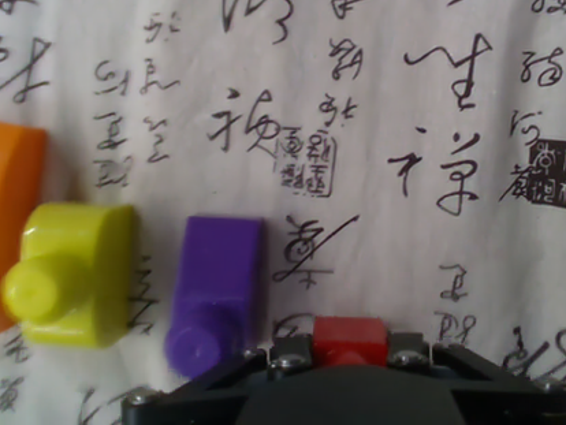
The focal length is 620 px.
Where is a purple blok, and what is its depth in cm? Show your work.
Location: (213, 295)
Endpoints: (174, 294), (253, 301)
Span in the image = √((253 − 174)² + (301 − 294)²) = 79 px
True span ≈ 3.2 cm
Depth = focal length × true span / span in the image = 620 × 3.2 / 79 = 25.1 cm
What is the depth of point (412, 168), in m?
0.285
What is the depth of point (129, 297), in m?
0.284
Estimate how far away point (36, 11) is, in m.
0.281
